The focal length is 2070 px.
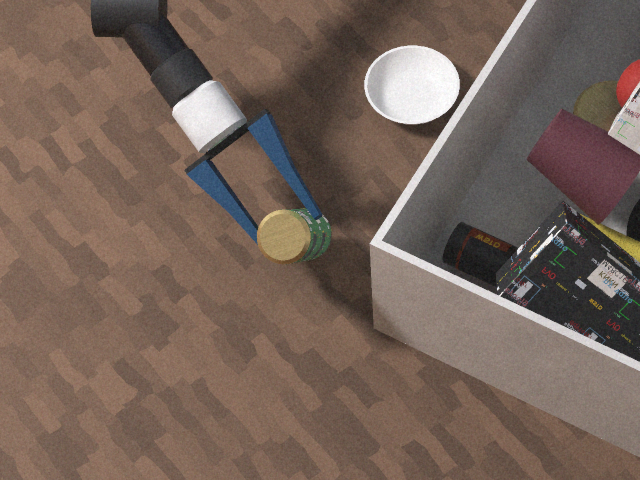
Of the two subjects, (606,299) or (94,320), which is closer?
(606,299)

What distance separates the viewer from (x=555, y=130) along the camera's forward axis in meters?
2.05

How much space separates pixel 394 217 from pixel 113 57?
474mm

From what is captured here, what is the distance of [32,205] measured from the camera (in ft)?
7.23

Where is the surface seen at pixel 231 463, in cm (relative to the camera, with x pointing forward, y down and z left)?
(203.9, 22.0, 8.7)

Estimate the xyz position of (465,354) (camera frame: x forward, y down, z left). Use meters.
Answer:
(2.045, 0.113, -0.143)

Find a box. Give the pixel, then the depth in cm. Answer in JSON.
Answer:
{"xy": [577, 281], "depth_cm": 196.4}

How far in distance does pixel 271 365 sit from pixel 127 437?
0.16 meters

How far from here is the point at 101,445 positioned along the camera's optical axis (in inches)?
80.93

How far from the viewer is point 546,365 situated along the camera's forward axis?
1971 mm

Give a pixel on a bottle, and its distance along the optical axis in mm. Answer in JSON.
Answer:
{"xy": [477, 253], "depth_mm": 2094}

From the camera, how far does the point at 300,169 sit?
2210 mm

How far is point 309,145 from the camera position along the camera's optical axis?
2225 millimetres

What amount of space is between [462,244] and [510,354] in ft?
0.51

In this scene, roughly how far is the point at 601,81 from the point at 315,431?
514 mm

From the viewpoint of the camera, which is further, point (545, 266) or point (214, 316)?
point (214, 316)

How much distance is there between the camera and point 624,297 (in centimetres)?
196.7

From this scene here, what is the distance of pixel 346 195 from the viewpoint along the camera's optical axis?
7.188 ft

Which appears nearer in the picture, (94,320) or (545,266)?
(545,266)
